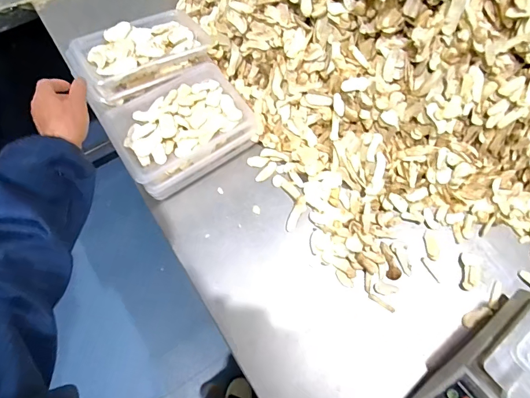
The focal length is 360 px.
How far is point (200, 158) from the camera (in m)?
0.57
